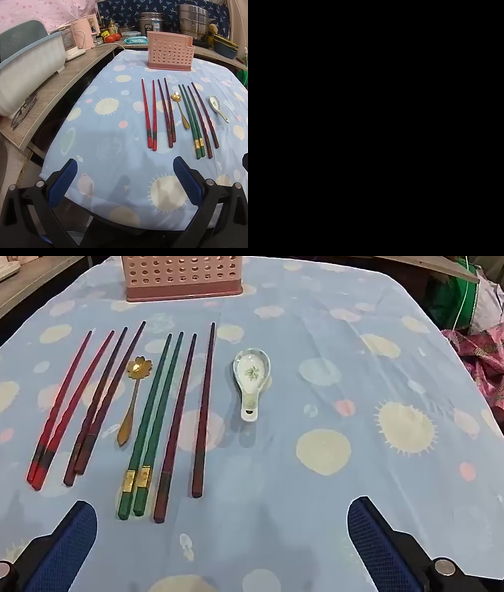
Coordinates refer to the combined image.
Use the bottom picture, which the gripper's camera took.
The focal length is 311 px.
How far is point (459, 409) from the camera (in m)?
0.271
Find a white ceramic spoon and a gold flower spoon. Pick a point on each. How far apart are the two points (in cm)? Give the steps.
White ceramic spoon: pixel (252, 382), depth ~ 30.5 cm
Gold flower spoon: pixel (133, 401), depth ~ 29.2 cm
Difference across the image ~ 11.9 cm
Depth difference = 30.5 - 29.2 = 1.3 cm
Distance = sqrt(difference across the image**2 + depth difference**2) = sqrt(11.9**2 + 1.3**2) = 12.0 cm
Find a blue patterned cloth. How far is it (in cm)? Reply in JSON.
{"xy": [372, 382], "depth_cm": 30.3}
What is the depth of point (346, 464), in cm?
23.3
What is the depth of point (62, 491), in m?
0.221
